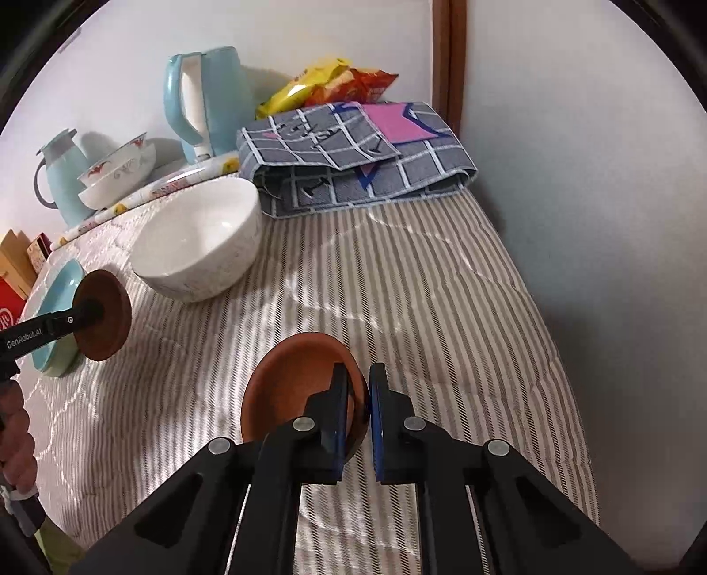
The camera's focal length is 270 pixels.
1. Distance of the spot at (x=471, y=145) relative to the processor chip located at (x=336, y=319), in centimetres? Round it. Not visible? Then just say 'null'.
null
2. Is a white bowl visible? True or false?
True.
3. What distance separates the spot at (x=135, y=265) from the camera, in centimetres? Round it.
16cm.
